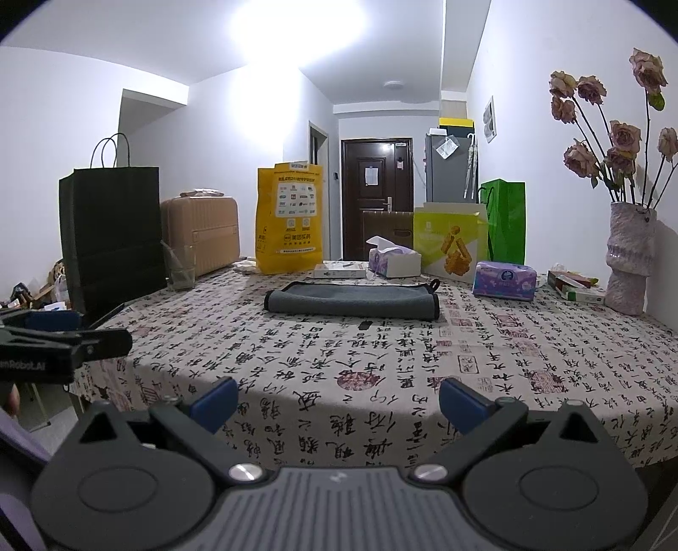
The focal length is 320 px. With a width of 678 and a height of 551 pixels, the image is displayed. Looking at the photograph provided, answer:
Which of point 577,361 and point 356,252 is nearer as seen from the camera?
point 577,361

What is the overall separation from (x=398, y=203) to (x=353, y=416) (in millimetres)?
5025

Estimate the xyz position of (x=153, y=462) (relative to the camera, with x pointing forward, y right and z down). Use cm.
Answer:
(5.1, -4.0, 3.3)

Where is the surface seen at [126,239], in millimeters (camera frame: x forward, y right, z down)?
(595, -500, -152)

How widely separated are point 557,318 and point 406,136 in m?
4.893

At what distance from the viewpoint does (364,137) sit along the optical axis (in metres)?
4.658

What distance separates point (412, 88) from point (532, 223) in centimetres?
333.3

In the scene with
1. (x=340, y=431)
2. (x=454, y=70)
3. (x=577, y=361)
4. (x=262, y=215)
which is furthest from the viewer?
(x=454, y=70)

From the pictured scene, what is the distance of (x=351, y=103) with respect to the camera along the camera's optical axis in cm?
427.8

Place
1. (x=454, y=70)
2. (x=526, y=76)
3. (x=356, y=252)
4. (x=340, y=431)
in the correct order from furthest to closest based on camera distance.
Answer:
(x=356, y=252)
(x=454, y=70)
(x=526, y=76)
(x=340, y=431)

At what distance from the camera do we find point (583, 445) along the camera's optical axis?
0.052 metres

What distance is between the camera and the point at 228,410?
0.390ft

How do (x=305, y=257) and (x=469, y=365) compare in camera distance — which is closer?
(x=469, y=365)

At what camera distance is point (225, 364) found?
0.349 meters

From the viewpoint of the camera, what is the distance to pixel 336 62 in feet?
9.401

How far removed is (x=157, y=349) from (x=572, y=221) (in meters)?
1.314

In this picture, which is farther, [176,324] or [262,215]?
[262,215]

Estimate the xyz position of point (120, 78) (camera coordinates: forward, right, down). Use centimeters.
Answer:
(188.2, -217.8, -223.0)

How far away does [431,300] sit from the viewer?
0.481 metres

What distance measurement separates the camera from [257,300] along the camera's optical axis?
61.1 cm

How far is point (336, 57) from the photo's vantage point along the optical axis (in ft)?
8.967

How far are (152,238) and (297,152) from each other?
10.149 feet

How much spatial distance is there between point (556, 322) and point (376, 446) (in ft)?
1.314
